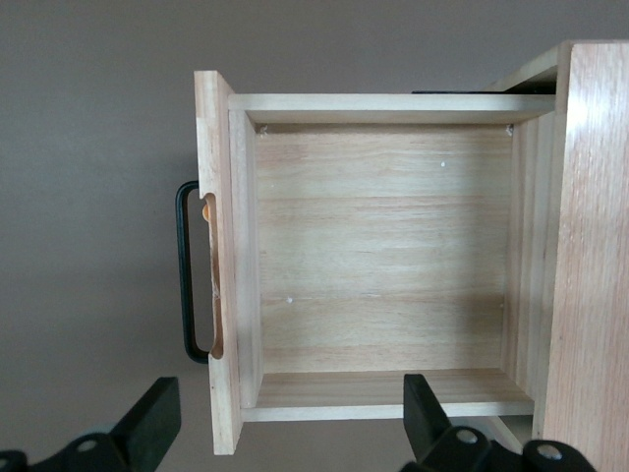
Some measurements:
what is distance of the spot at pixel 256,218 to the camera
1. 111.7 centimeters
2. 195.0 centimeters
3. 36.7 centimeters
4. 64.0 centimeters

3

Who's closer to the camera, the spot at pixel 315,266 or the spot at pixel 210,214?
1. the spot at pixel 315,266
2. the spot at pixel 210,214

2

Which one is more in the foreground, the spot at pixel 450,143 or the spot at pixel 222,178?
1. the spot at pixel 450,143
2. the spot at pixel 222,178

2

